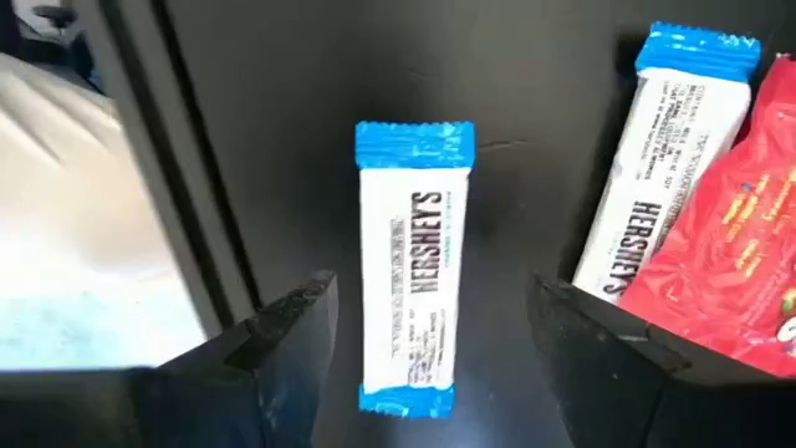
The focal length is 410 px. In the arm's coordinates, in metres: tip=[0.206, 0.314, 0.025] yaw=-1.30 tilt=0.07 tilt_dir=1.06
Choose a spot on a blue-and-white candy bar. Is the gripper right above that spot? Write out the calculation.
Blue-and-white candy bar: at (413, 264)
Spot straight below the gripper: (434, 281)
Offset right in the picture ≈ -0.006 m
Offset up in the picture ≈ 0.006 m
Picture right, in the arm's axes = (cos(yaw), sin(yaw)) = (cos(-1.30), sin(-1.30)) = (0.267, -0.964)
Picture up, in the arm's axes = (-sin(yaw), cos(yaw)) = (0.964, 0.267)
Move = offset right × picture right + offset up × picture up = -0.006 × (0.267, -0.964) + 0.006 × (0.964, 0.267) = (0.004, 0.007) m
New position = tip + move = (0.206, 0.314) + (0.004, 0.007) = (0.210, 0.321) m
Length of the move = √(0.004² + 0.007²) = 0.008 m
Lined up (within 0.02 m)? 0.008 < 0.02, so yes
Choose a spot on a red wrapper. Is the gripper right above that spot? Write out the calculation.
Red wrapper: at (734, 249)
Spot straight below the gripper: (434, 281)
Offset right in the picture ≈ 0.088 m
Offset up in the picture ≈ 0.008 m
Picture right, in the arm's axes = (cos(yaw), sin(yaw)) = (cos(-1.30), sin(-1.30)) = (0.267, -0.964)
Picture up, in the arm's axes = (-sin(yaw), cos(yaw)) = (0.964, 0.267)
Move = offset right × picture right + offset up × picture up = 0.088 × (0.267, -0.964) + 0.008 × (0.964, 0.267) = (0.031, -0.083) m
New position = tip + move = (0.206, 0.314) + (0.031, -0.083) = (0.237, 0.231) m
Length of the move = √(0.031² + (-0.083)²) = 0.089 m
Lined up (within 0.02 m)? 0.089 ≥ 0.02, so no
